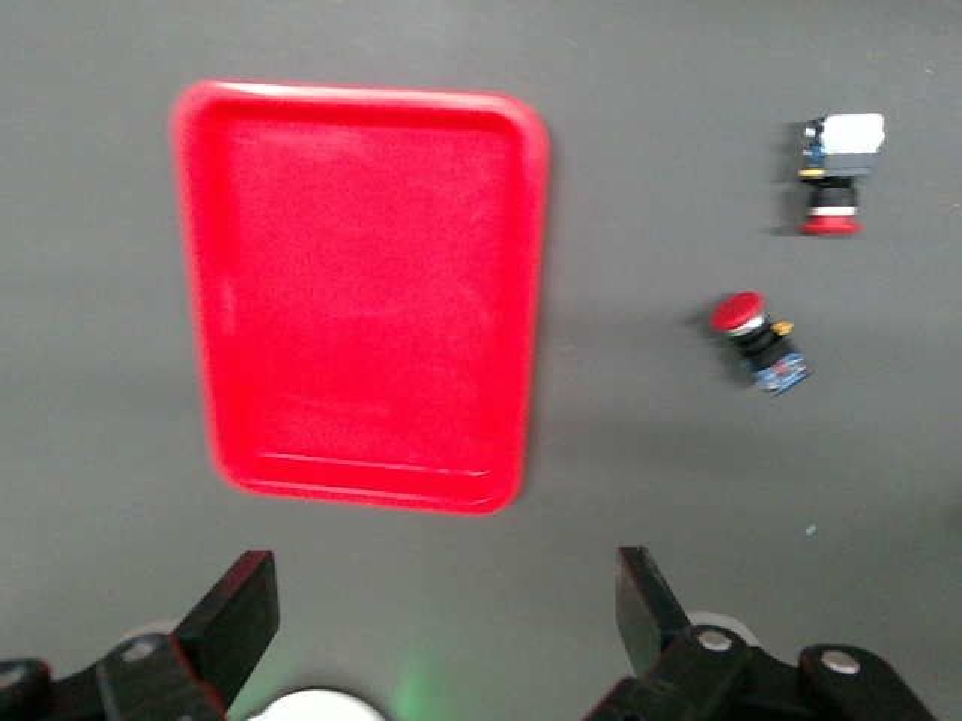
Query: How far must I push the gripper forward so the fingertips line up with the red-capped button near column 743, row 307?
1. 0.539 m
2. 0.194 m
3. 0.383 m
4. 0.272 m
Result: 4
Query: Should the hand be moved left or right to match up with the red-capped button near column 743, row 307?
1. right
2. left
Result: 1
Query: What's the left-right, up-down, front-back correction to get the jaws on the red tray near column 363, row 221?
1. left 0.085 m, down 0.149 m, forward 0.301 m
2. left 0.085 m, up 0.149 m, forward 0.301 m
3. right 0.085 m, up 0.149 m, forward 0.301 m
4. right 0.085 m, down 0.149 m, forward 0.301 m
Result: 2
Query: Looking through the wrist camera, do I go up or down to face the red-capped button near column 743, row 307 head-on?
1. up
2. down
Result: 1
